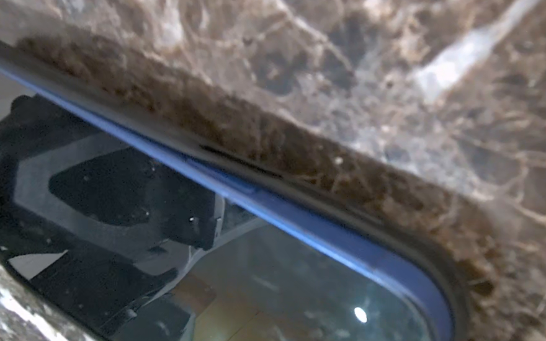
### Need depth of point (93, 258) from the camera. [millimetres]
125 millimetres

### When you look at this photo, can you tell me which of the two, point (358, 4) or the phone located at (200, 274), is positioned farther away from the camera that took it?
The phone located at (200, 274)

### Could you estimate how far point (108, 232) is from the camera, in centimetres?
11.6 centimetres

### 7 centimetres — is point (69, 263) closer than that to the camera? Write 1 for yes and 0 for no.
0

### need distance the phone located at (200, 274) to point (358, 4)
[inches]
2.5 inches

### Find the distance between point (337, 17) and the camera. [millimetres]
77 millimetres

